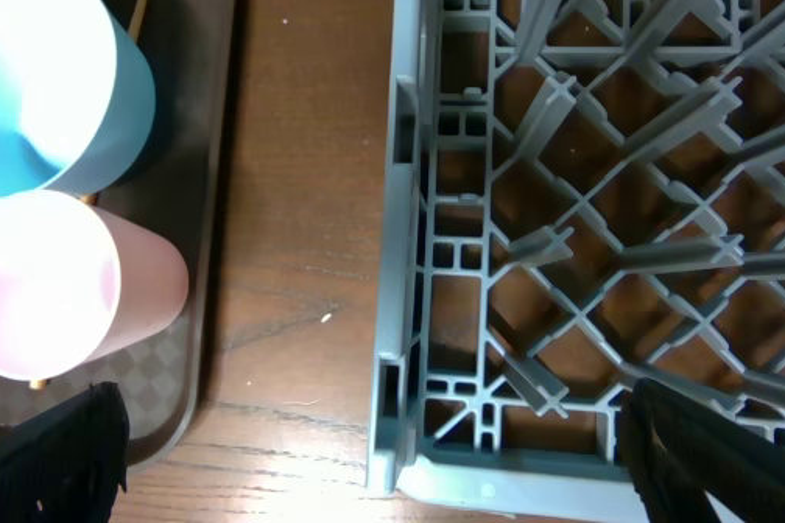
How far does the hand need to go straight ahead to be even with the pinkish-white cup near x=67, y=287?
Approximately 14.7 centimeters.
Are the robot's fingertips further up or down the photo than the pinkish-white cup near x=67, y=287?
Down.
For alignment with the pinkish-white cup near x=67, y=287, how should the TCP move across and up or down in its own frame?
Left 15.1 centimeters / down 5.5 centimeters.
